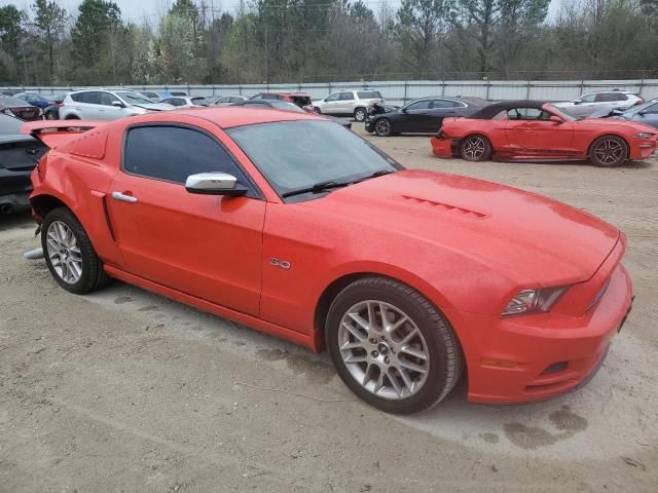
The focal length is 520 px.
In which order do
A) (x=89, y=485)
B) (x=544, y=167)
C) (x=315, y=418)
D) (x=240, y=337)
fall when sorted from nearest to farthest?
1. (x=89, y=485)
2. (x=315, y=418)
3. (x=240, y=337)
4. (x=544, y=167)

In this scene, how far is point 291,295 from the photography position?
2904 mm

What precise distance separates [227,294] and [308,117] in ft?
5.09

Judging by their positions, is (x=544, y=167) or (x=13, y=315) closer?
(x=13, y=315)

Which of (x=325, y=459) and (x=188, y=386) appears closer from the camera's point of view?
(x=325, y=459)

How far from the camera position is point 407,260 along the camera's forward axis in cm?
247

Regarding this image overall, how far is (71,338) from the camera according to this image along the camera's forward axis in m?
3.59

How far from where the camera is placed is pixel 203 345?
3.47 metres

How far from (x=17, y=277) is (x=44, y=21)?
76.1 meters

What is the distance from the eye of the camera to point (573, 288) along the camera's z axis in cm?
240

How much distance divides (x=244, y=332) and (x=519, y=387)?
1.94m

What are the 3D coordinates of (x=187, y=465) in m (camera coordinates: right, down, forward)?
(-0.65, 1.01, 2.40)

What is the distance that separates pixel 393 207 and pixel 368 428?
3.83 feet

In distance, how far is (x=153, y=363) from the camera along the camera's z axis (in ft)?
10.7

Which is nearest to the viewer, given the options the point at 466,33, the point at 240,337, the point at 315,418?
the point at 315,418

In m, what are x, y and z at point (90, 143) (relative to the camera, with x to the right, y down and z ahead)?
(-1.84, -0.80, 4.03)

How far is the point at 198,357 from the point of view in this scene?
332 cm

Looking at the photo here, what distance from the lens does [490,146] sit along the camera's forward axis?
11641 millimetres

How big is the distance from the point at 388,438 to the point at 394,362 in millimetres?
369

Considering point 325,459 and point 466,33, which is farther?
point 466,33

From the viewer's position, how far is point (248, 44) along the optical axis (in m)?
62.2

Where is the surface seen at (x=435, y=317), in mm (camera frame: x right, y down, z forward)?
(495, 333, 2422)

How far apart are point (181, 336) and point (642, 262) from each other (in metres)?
4.28
